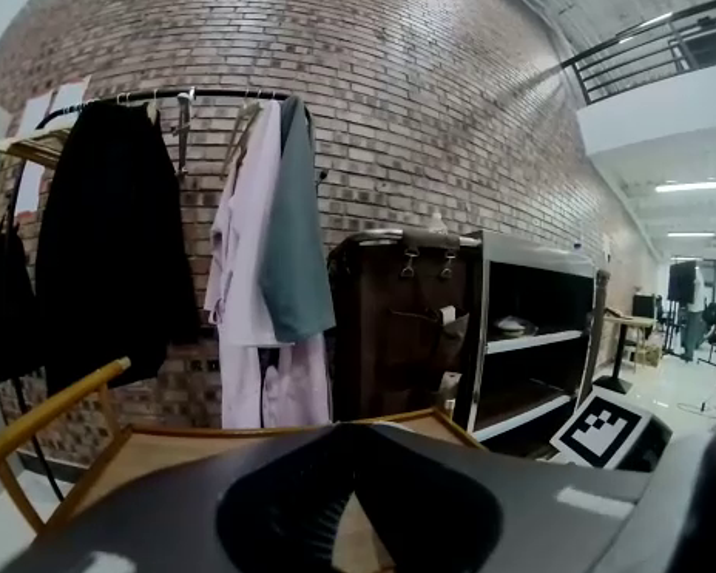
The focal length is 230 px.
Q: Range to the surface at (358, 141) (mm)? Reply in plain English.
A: It's 922 millimeters away.
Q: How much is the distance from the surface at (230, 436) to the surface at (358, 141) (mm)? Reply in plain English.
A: approx 1086 millimeters
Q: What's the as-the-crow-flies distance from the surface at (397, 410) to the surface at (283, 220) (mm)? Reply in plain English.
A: Looks like 494 millimeters.
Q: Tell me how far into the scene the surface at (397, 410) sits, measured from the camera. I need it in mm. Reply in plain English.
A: Close to 521 millimeters.
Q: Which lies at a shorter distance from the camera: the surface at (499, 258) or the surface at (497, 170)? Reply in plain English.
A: The surface at (499, 258) is nearer the lens.
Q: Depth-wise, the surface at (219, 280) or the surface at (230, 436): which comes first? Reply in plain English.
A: The surface at (230, 436) is nearer the lens.
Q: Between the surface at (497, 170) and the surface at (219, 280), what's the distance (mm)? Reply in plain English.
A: The distance is about 1538 millimeters.
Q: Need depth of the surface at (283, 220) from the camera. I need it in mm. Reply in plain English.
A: About 381 millimeters from the camera.
